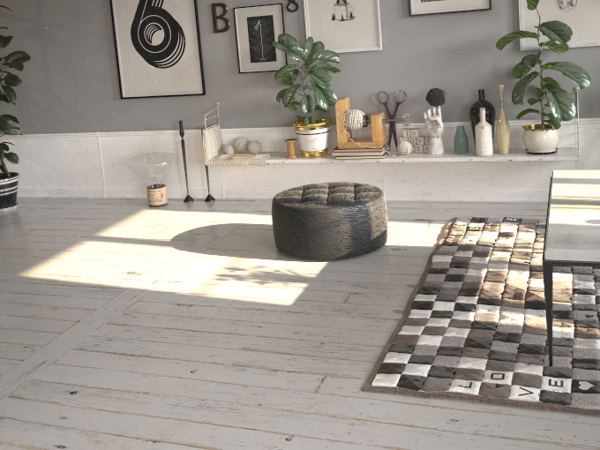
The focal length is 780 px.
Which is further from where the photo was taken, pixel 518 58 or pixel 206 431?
pixel 518 58

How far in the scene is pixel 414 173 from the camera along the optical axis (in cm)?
603

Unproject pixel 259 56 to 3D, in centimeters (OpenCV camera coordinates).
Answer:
(-32, -134, 612)

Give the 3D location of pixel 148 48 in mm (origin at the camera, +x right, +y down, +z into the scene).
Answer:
(-1276, -1487, 6410)

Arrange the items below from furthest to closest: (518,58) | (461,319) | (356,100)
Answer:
(356,100) > (518,58) > (461,319)

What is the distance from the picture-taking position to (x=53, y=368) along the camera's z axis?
360 centimetres

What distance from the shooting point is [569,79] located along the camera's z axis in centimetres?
549

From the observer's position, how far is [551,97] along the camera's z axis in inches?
205

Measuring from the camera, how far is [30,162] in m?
7.15

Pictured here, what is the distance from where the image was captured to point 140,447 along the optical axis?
292 centimetres

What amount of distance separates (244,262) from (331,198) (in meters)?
0.67

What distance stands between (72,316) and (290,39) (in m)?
2.60

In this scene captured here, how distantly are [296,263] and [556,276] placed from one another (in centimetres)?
146

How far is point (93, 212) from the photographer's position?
6.44 meters

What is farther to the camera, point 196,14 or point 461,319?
point 196,14

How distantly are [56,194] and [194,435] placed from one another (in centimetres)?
467

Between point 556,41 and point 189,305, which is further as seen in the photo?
point 556,41

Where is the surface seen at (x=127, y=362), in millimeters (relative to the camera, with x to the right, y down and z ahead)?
(-789, 623, 3617)

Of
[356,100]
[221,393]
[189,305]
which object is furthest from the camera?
[356,100]

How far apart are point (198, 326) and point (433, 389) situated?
1.30m

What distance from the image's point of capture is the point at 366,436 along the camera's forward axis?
2.91 metres

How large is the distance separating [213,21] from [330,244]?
2435 mm

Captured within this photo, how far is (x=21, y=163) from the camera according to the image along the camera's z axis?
7.18 m
